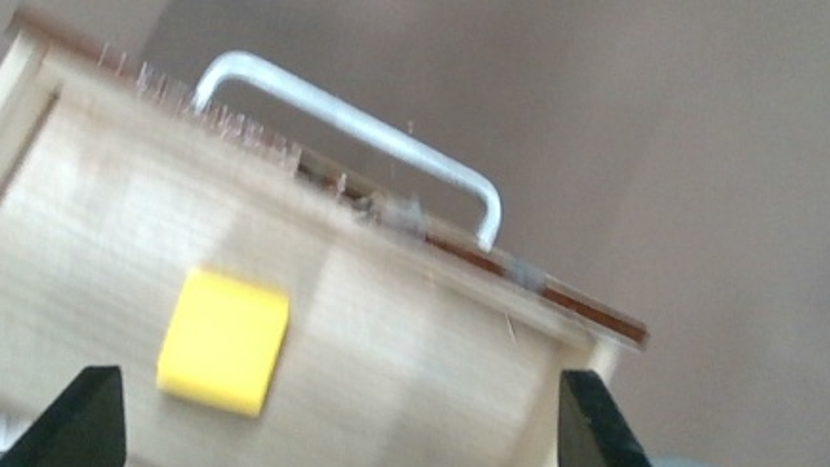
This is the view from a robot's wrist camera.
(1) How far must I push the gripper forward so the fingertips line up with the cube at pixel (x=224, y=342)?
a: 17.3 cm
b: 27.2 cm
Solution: a: 17.3 cm
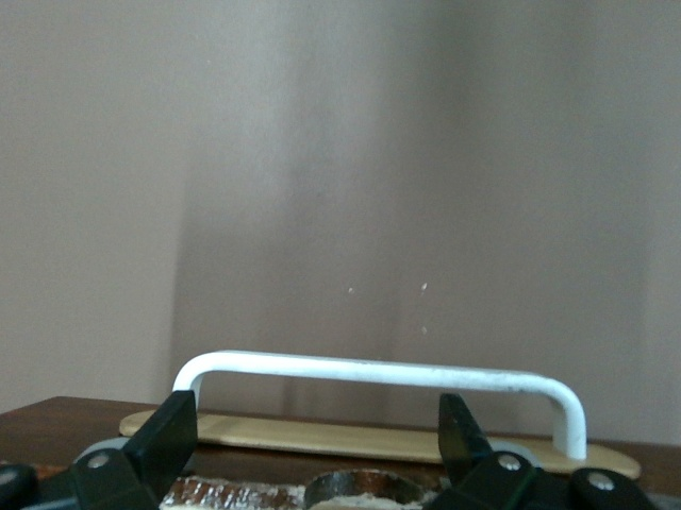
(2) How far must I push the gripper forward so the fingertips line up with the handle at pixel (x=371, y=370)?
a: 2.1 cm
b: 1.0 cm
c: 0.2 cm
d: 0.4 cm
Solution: a: 2.1 cm
